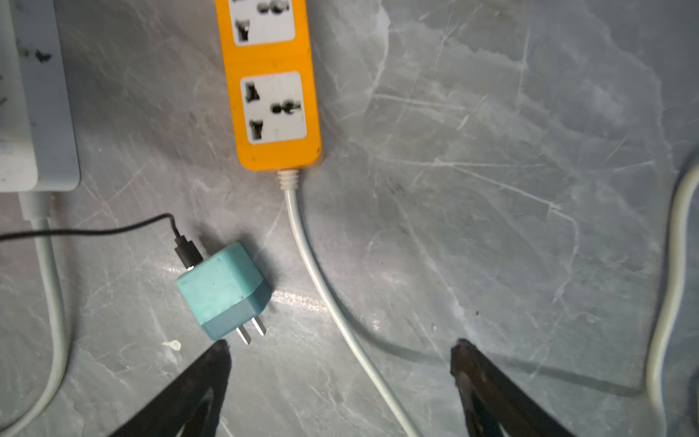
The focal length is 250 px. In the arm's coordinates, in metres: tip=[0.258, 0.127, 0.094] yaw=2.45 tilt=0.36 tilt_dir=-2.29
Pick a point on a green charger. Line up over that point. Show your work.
Green charger: pixel (226, 292)
Going straight down, the gripper lands at: (342, 274)
Error right in the image ≈ -0.073 m
Error up in the image ≈ -0.002 m
Image right, in the arm's axes = (cos(yaw), sin(yaw)) = (cos(2.45), sin(2.45)) = (-0.770, 0.638)
Image up, in the arm's axes = (-sin(yaw), cos(yaw)) = (-0.638, -0.770)
Move = error right * image right + error up * image up = -0.073 * (-0.770, 0.638) + (-0.002) * (-0.638, -0.770) = (0.057, -0.045) m
Goal = tip + move = (0.258, 0.127) + (0.057, -0.045) = (0.315, 0.082) m
Length of the move = sqrt(0.057^2 + (-0.045)^2) = 0.073 m
Lined up already (within 0.02 m)? 0.073 >= 0.02, so no
